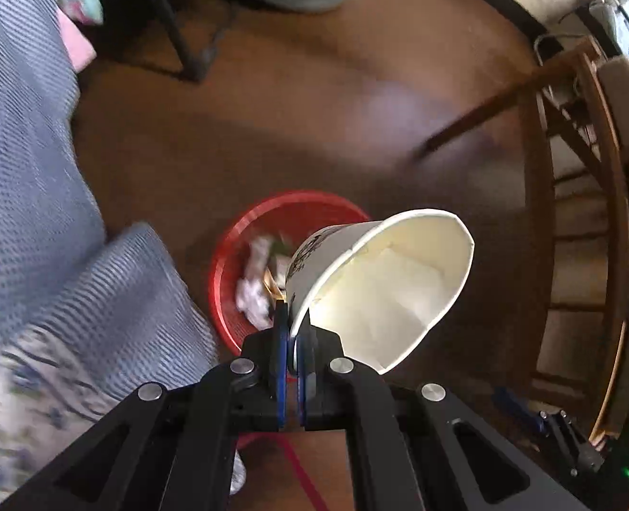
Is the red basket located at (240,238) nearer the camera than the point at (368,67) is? Yes.
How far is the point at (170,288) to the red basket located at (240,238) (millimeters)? 94 millimeters.
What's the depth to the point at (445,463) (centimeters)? 4.8 centimeters.
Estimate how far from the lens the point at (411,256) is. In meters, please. 0.147 meters.
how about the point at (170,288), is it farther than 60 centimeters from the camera No.
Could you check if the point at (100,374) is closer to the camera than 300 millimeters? Yes.
